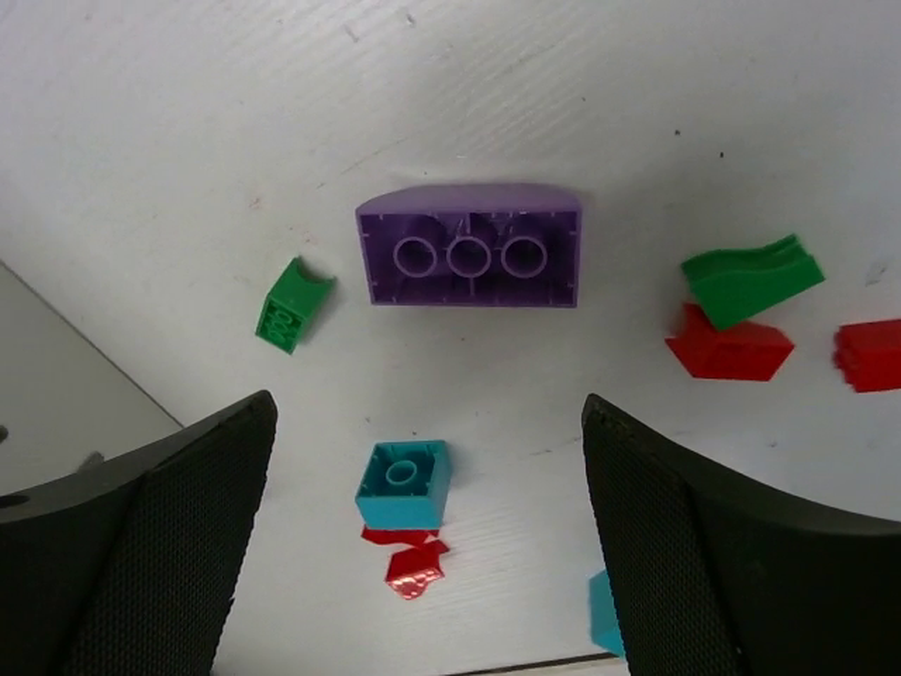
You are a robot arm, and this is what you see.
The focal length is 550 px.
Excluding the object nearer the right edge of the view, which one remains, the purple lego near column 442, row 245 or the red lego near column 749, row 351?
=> The purple lego.
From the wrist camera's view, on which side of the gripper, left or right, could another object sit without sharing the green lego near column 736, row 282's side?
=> Left.
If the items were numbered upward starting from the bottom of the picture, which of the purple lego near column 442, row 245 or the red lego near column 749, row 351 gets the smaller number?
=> The red lego.
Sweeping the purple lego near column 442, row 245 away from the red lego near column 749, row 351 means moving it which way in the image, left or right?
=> Left.
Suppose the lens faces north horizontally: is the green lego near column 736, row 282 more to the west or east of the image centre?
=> East.
